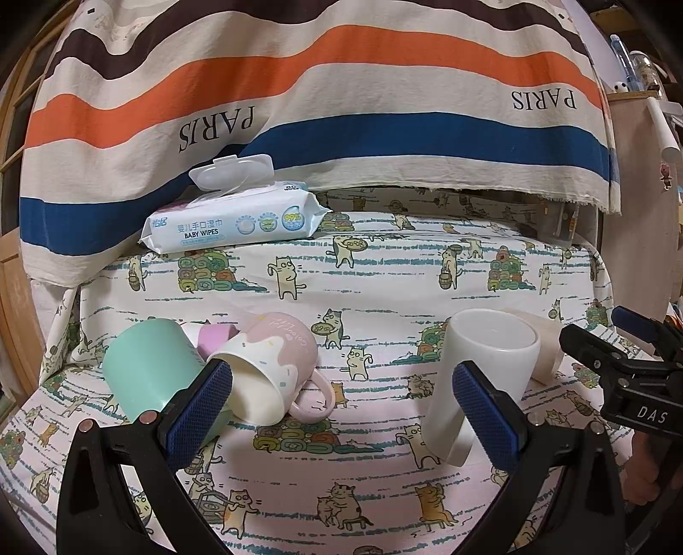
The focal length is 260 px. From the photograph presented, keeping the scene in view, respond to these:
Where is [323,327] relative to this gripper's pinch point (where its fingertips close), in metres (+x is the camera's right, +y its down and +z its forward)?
(-0.019, 0.016, 0.179)

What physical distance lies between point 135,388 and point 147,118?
0.256 meters

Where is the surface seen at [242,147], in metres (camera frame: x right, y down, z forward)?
(-0.134, -0.190, 0.310)

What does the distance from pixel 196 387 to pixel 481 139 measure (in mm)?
415

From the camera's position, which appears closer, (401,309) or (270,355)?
(270,355)

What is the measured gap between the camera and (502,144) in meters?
0.299

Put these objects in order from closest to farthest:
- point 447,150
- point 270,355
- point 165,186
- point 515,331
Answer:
point 515,331
point 270,355
point 165,186
point 447,150

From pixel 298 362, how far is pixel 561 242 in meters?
0.448

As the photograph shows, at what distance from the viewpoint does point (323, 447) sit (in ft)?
0.622

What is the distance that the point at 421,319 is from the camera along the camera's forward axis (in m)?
0.315

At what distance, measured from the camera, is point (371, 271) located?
11.52 inches

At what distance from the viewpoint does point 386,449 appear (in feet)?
0.609

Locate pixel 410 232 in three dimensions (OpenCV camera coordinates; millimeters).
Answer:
(95, -70, 342)

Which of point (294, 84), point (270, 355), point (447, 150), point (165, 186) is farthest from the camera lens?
point (447, 150)

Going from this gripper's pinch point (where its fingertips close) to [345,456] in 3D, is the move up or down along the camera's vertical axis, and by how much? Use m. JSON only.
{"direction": "down", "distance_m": 0.104}

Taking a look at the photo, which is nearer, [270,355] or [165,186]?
[270,355]

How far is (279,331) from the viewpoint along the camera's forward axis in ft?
0.752

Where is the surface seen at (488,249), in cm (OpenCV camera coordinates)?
(19.6, -4.7, 30.5)

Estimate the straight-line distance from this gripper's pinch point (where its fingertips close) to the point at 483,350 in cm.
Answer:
8.9

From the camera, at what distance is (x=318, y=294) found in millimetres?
295

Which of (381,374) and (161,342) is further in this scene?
(381,374)

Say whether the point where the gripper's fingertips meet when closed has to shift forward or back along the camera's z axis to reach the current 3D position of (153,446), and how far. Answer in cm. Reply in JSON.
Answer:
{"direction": "back", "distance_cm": 8.1}

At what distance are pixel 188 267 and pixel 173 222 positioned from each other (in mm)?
58

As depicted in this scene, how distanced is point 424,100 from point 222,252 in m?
0.326

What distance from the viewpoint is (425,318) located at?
0.315 m

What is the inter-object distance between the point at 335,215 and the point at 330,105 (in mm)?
161

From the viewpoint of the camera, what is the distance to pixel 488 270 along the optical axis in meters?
0.310
